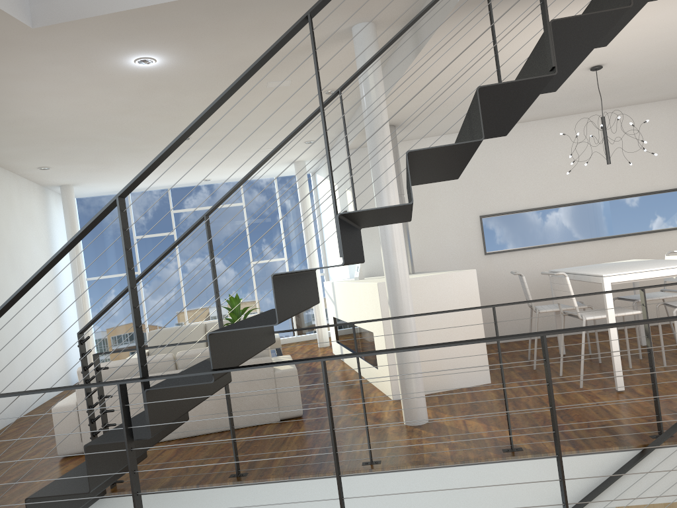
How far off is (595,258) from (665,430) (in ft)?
11.0

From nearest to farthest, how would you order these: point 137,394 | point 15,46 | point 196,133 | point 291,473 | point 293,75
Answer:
point 291,473 < point 15,46 < point 137,394 < point 293,75 < point 196,133

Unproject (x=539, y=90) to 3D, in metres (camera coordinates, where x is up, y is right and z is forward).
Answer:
(0.61, 0.68, 1.99)

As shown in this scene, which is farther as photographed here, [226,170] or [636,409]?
[226,170]

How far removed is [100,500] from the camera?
3.00m

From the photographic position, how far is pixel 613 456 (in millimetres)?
2700

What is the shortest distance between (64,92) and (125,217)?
2.45 m

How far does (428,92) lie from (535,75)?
7.91ft

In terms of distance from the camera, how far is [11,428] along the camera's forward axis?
499 cm

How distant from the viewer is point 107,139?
207 inches

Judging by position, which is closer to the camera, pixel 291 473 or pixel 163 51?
pixel 291 473

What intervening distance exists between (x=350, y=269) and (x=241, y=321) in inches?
180

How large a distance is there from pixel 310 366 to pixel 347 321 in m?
0.84

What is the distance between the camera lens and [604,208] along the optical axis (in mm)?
5963

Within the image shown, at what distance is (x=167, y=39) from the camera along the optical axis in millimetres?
3336

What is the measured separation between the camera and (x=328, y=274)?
27.9 feet

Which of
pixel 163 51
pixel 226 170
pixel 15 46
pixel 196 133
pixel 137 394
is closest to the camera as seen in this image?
pixel 15 46

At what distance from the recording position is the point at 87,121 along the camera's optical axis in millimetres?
4663

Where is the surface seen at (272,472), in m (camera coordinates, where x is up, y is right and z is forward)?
(-1.03, -0.33, 2.98)

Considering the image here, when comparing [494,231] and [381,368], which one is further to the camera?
[494,231]

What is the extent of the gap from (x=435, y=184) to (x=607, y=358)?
242 cm

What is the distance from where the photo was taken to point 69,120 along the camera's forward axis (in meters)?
4.58

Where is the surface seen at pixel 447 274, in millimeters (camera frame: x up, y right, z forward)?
(-35, 790, 4259)
